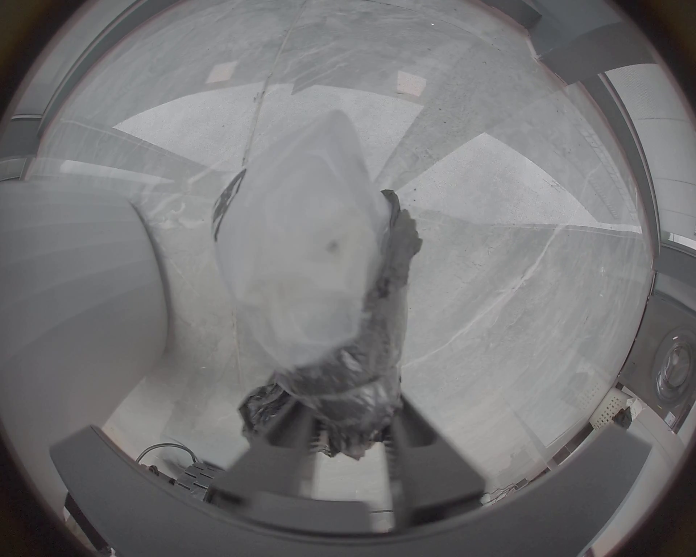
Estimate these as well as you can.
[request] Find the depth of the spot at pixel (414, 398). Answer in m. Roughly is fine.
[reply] I'd say 0.17 m.
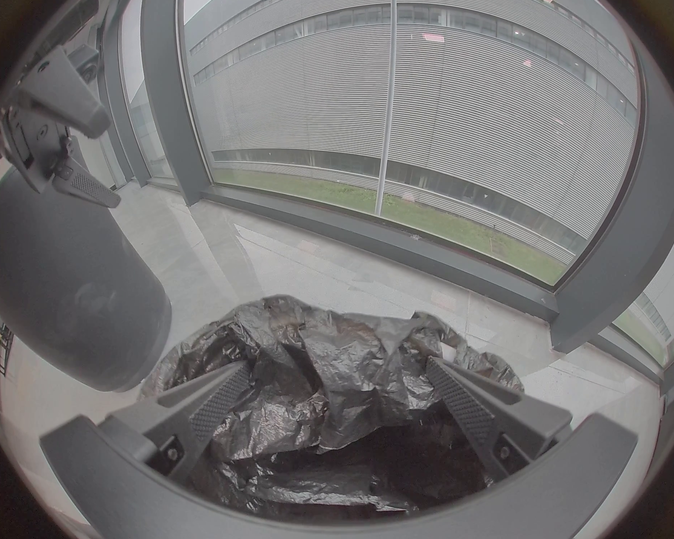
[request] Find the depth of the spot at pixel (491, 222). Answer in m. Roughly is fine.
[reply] I'd say 0.35 m.
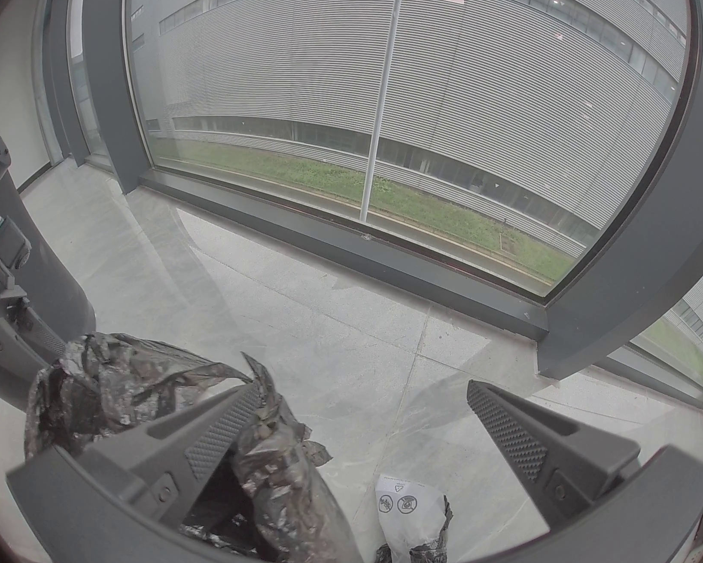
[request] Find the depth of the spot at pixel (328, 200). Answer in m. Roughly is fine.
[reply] I'd say 0.49 m.
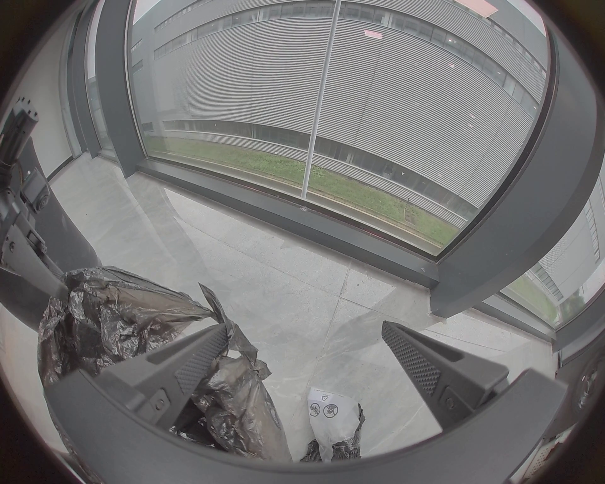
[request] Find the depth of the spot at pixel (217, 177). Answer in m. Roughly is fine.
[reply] I'd say 0.53 m.
